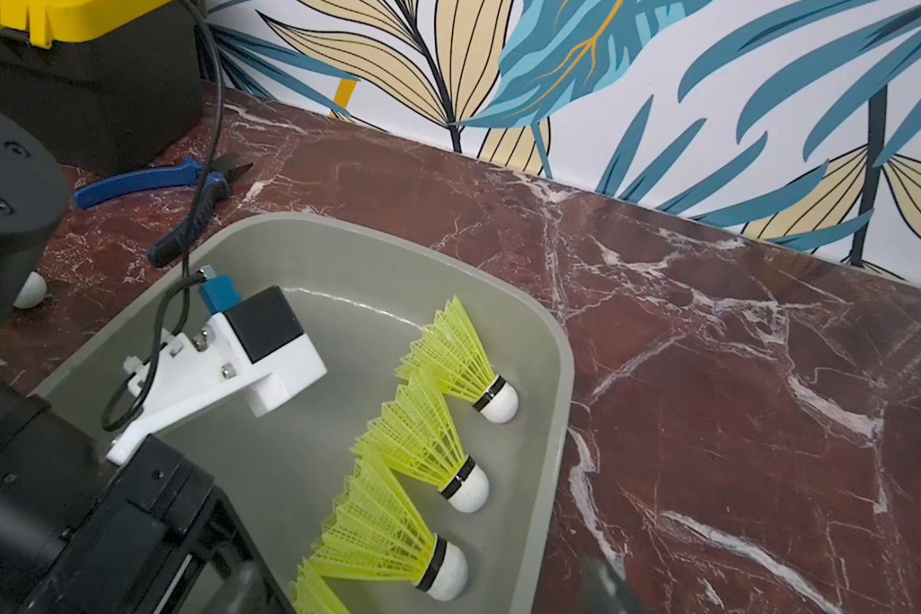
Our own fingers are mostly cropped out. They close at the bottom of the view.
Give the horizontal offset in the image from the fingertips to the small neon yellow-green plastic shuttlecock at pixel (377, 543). Left: 23 mm.
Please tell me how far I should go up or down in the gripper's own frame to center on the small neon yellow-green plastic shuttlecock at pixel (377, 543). Down: 137 mm.
